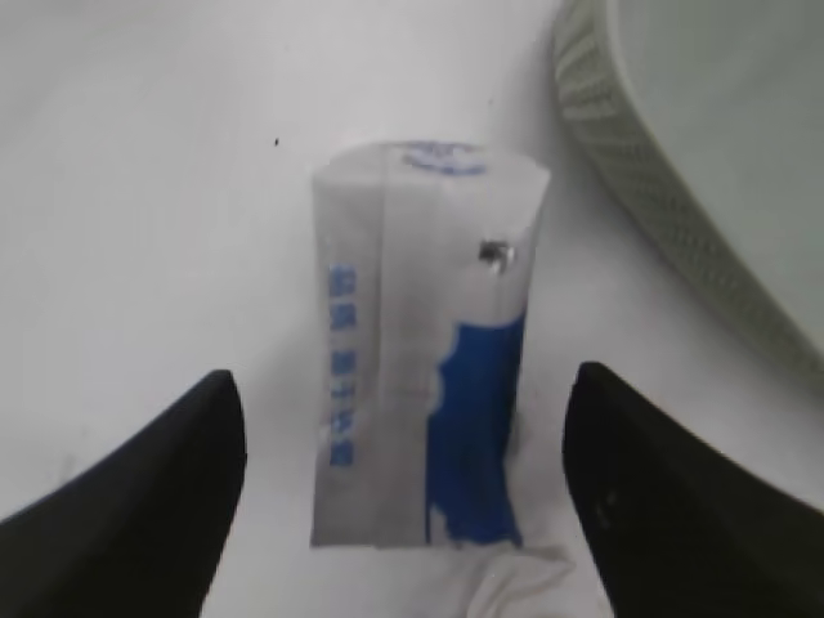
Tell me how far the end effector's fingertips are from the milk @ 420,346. Close to 20 mm.
